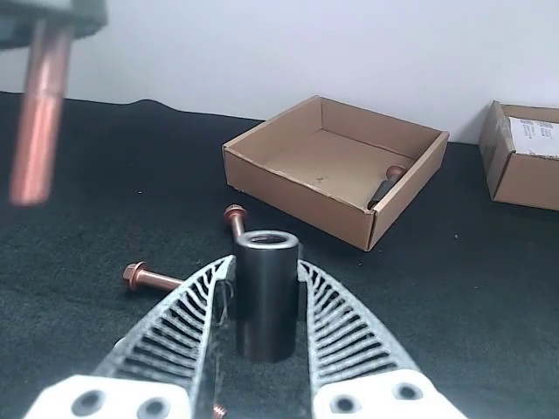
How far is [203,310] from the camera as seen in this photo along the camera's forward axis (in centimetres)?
10.5

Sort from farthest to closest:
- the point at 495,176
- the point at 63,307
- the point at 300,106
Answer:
the point at 300,106, the point at 495,176, the point at 63,307

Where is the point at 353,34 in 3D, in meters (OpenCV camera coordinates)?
(0.080, -0.173, 0.409)

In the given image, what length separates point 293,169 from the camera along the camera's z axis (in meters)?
0.397

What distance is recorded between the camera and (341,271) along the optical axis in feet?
0.958

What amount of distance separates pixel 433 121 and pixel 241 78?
224 millimetres

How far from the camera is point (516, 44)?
377mm

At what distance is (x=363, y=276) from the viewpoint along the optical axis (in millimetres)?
289

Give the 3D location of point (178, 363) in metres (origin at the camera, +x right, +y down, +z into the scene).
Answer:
(-0.021, 0.035, 0.087)

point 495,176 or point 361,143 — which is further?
point 361,143

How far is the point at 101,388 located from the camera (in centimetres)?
7.5

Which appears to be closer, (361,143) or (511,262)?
(511,262)

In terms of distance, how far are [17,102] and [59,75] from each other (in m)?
0.519

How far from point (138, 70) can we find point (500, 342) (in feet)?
1.554

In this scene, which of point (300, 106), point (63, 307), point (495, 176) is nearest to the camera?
point (63, 307)

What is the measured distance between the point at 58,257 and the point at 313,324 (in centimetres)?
27.3

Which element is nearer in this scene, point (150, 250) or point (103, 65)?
point (150, 250)

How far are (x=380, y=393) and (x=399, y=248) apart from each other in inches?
9.65

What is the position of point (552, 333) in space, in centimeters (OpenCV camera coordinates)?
(17.3, 8.2, 24.7)

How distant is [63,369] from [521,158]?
0.361 metres

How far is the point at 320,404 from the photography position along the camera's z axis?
75mm

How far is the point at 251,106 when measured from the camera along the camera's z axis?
19.14 inches

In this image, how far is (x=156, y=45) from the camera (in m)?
0.473
